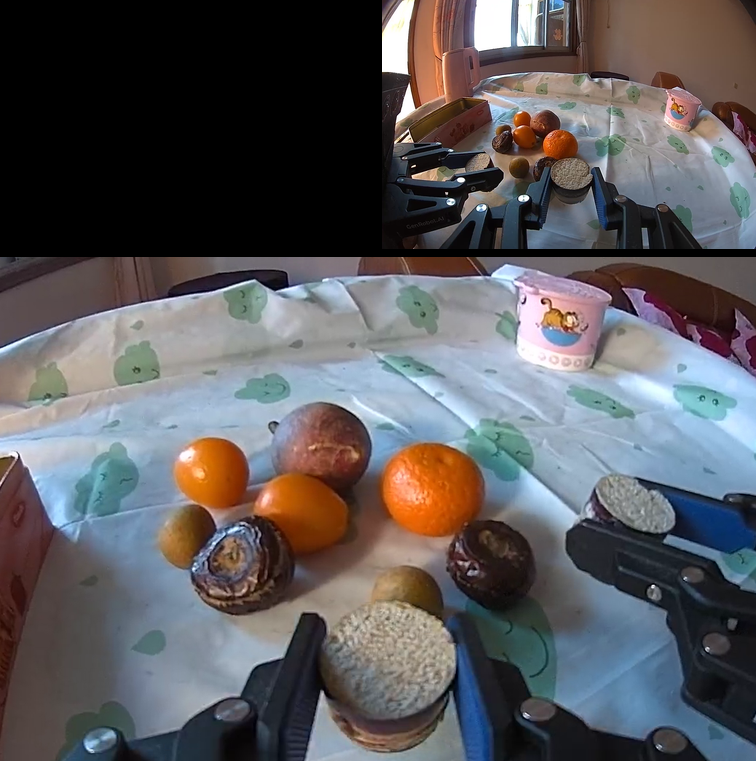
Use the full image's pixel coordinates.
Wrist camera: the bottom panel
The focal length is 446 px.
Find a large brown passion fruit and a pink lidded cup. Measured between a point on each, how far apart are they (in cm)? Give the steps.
Large brown passion fruit: pixel (321, 447), depth ≈ 19.3 cm
Pink lidded cup: pixel (560, 325), depth ≈ 37.9 cm
Gap in the image plane ≈ 24.9 cm
Depth gap = 37.9 - 19.3 = 18.6 cm
Distance = √(gap in the image plane² + depth gap²) = √(24.9² + 18.6²) = 31.1 cm
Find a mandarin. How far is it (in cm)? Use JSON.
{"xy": [433, 489], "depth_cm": 18.4}
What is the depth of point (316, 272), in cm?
220.2
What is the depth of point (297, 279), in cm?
221.3
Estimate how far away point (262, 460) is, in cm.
24.5
